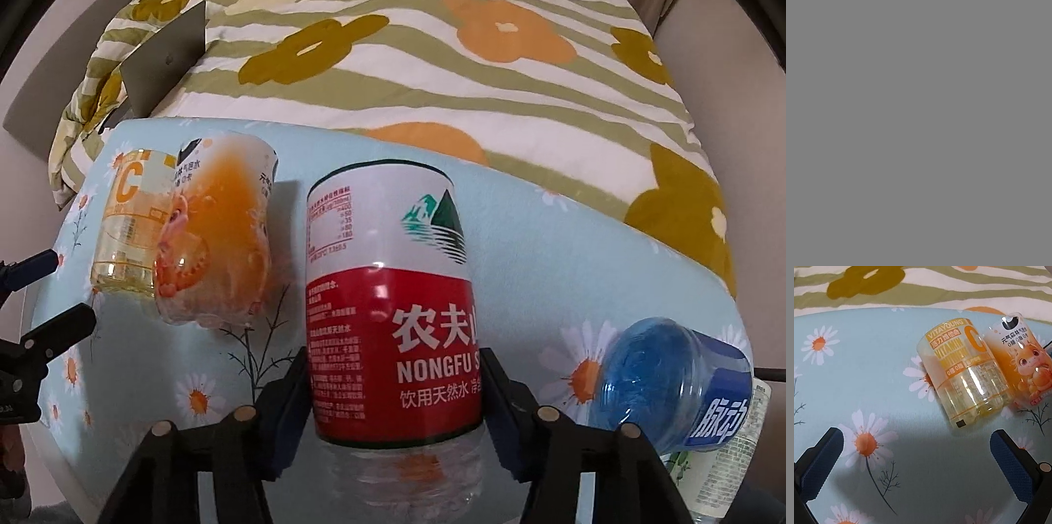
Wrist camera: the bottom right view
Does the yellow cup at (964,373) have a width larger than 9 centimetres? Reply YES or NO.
NO
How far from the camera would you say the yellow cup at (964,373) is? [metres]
0.121 metres
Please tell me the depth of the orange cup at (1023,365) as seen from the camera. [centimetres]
13.1 centimetres
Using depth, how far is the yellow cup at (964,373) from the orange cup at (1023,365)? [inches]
2.4 inches
